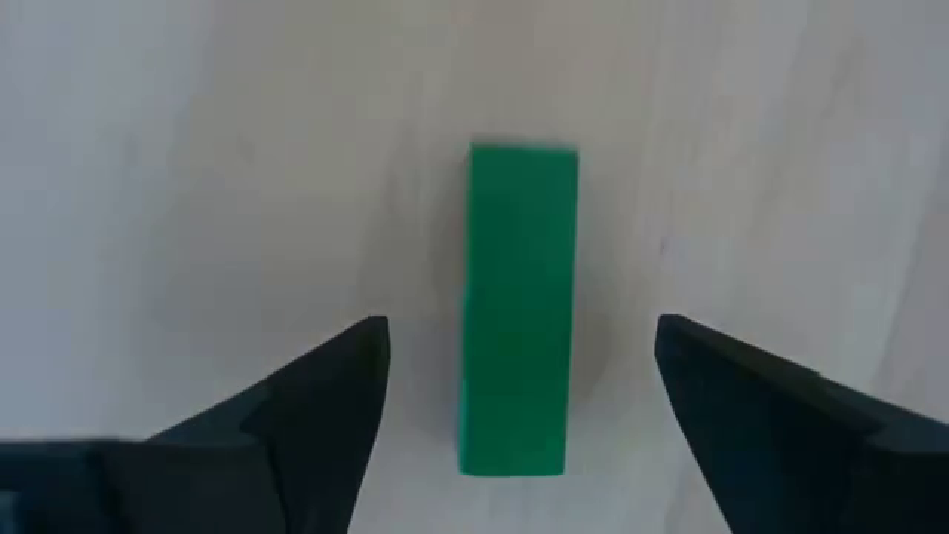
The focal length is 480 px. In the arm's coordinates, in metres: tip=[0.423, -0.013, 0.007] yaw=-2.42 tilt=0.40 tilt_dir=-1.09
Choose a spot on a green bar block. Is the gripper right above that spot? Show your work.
Green bar block: pixel (518, 310)
Where the gripper would land: (515, 343)
Gap right in the picture ~ 0.000 m
Gap up in the picture ~ 0.008 m
Picture right, in the arm's axes = (cos(yaw), sin(yaw)) = (cos(-2.42), sin(-2.42)) = (-0.751, -0.661)
Picture up, in the arm's axes = (-sin(yaw), cos(yaw)) = (0.661, -0.751)
Move = gap right * picture right + gap up * picture up = 0.000 * (-0.751, -0.661) + 0.008 * (0.661, -0.751) = (0.005, -0.006) m
Target = tip + move = (0.423, -0.013) + (0.005, -0.006) = (0.428, -0.019) m
Distance to move = sqrt(0.005**2 + (-0.006)**2) = 0.008 m
Lined up (within 0.02 m)? 0.008 < 0.02, so yes
